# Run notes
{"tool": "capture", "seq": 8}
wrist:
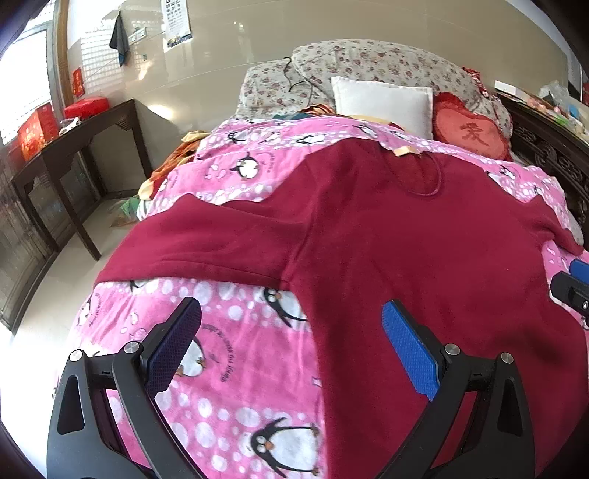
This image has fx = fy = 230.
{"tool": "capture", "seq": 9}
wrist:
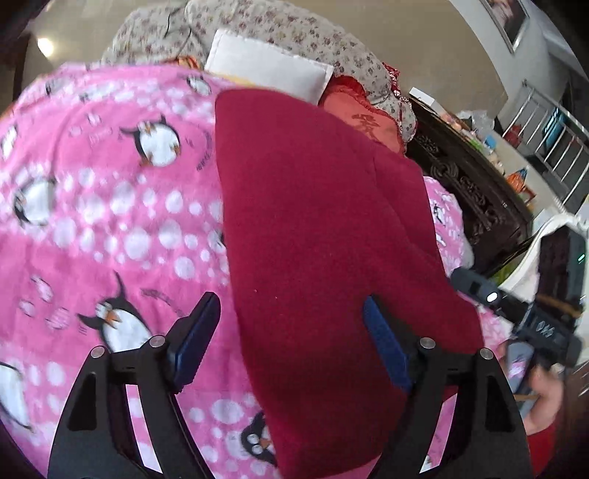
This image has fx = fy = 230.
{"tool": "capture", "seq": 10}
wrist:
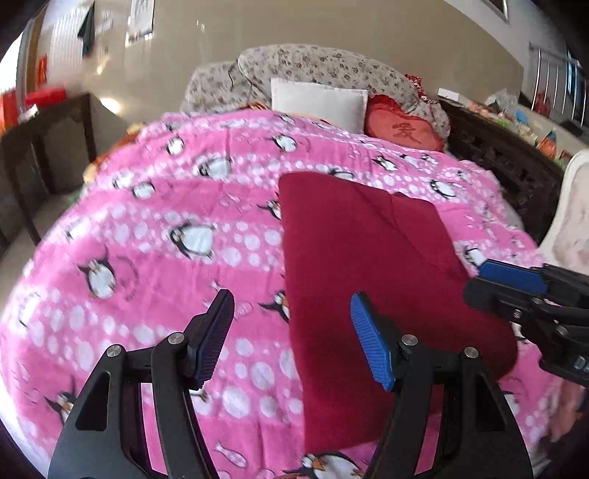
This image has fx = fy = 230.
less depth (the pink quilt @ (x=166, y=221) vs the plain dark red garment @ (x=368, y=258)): The plain dark red garment
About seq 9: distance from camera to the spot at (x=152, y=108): 145 mm
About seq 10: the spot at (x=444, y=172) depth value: 454 mm
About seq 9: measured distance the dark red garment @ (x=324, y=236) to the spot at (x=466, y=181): 1113 mm
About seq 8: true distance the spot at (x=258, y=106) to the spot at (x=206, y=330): 924 mm
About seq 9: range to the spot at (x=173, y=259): 133 mm
